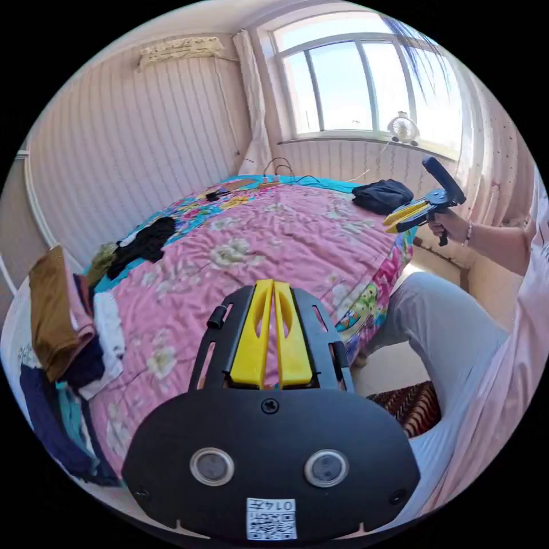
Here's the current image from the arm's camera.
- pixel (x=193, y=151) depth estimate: 51.4 in
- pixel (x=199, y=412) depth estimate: 1.6 in
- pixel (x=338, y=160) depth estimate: 50.7 in
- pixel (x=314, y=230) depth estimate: 22.2 in
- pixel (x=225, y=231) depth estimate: 26.4 in
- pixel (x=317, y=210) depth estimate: 27.2 in
